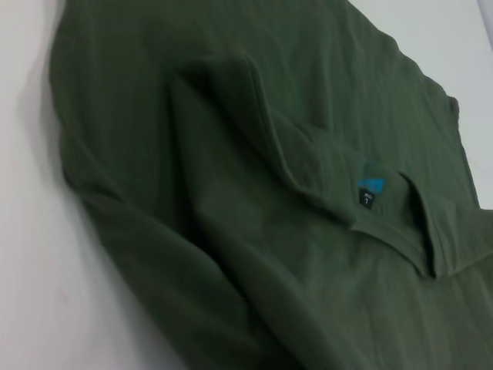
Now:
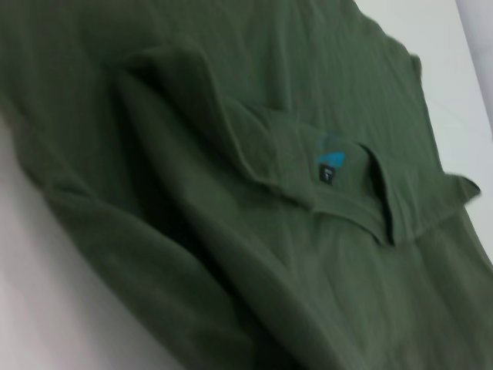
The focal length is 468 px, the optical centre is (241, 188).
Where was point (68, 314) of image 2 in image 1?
out of view
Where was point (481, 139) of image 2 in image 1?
out of view
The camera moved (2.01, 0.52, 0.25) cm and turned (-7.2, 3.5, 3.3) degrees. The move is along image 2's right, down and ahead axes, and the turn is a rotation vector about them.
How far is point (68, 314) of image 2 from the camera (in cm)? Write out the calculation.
Same point in image 1: out of view, so can't triangulate
Estimated depth ≈ 19.0 cm
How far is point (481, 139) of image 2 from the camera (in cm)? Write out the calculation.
Same point in image 1: out of view, so can't triangulate
Estimated depth ≈ 75.8 cm
